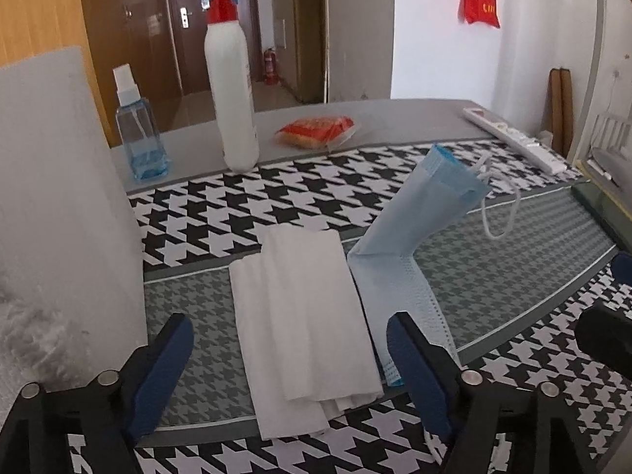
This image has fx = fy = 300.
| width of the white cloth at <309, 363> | 6.8cm |
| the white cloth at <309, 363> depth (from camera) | 13.3cm |
